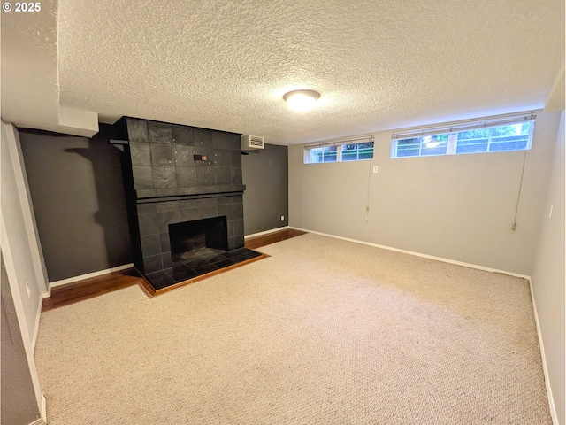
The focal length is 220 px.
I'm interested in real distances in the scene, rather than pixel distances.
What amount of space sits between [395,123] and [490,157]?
1.24 metres

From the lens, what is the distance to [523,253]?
2.74m

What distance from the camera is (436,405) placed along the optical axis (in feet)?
4.18

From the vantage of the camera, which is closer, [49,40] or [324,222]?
[49,40]

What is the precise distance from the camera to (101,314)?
7.02 ft

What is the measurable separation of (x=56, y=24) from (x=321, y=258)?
3.42 metres

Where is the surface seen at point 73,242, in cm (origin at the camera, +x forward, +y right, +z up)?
(281, -266, -38)

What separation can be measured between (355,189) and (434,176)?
4.20ft

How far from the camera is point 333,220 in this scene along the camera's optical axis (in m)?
4.70

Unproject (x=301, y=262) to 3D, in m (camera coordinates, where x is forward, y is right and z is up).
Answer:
(3.38, 0.28, -0.76)

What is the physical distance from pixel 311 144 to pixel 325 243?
2160 mm

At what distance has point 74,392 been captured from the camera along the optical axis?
1.37 meters

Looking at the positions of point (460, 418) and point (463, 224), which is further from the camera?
point (463, 224)

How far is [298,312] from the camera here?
2148 millimetres

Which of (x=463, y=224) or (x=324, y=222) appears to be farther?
(x=324, y=222)

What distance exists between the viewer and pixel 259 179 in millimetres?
4801

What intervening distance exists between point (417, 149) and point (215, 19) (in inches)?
137

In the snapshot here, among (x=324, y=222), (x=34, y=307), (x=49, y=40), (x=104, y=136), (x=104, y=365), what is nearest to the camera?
(x=49, y=40)

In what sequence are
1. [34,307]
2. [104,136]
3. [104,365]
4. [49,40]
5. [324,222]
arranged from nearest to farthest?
1. [49,40]
2. [104,365]
3. [34,307]
4. [104,136]
5. [324,222]

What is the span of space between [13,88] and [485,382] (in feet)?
11.5

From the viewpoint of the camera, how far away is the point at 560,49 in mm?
1305

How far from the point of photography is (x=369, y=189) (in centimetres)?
404

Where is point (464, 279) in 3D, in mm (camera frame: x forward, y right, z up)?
(2756, 2263, -831)
